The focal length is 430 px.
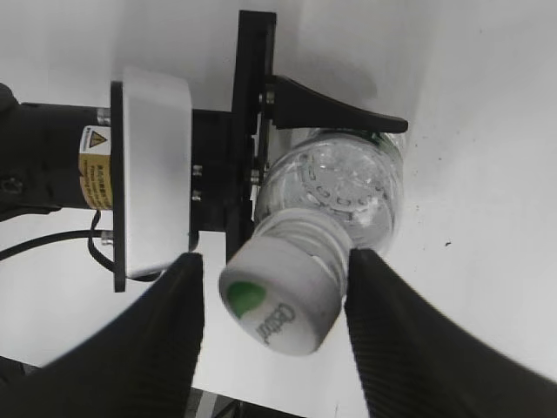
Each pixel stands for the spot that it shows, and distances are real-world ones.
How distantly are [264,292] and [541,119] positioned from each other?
215 millimetres

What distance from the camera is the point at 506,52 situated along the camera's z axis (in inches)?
9.51

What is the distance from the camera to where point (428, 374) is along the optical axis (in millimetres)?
65

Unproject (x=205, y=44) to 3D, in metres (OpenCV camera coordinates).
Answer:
(-0.051, -0.101, 0.292)

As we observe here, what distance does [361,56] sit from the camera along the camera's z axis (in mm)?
264

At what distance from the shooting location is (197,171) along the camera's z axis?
204mm

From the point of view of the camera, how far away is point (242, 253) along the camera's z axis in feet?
0.374

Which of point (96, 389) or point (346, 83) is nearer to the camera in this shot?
point (96, 389)

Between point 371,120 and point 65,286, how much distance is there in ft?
1.024

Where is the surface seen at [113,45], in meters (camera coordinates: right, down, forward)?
(-0.121, -0.107, 0.312)

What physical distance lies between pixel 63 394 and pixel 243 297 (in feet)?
0.185

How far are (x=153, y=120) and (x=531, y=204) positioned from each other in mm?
225

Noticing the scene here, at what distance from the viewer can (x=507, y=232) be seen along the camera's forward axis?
26.6 cm

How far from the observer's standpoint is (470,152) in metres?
0.260

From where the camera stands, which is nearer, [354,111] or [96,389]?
[96,389]

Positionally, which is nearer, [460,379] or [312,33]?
[460,379]

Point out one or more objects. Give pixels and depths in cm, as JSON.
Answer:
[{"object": "cap", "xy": [279, 300], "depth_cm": 10.7}]

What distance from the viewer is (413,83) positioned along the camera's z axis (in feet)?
0.852
